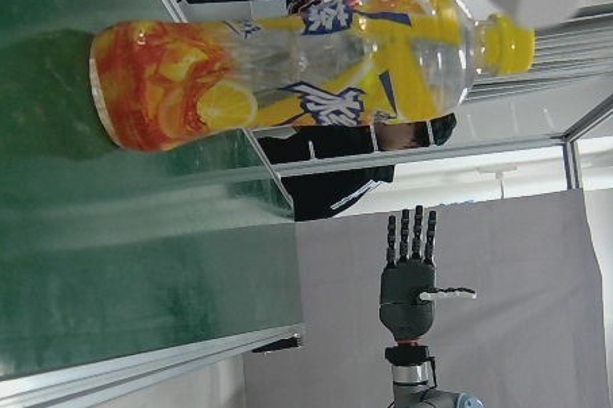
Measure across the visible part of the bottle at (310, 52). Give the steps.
Real span: about 5.9 cm
Edge pixels: (306, 11), (319, 124)
Span in the image = sqrt((319 - 306)^2 + (124 - 11)^2) = 114 px
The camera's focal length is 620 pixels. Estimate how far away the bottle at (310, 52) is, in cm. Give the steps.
Distance = focal length * real span / span in the image = 620 * 5.9 / 114 = 32.1 cm
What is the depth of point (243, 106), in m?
0.335
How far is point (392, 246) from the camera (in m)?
1.269
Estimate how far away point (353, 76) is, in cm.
32.8
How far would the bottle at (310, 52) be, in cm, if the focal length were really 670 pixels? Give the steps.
Distance = focal length * real span / span in the image = 670 * 5.9 / 114 = 34.7 cm
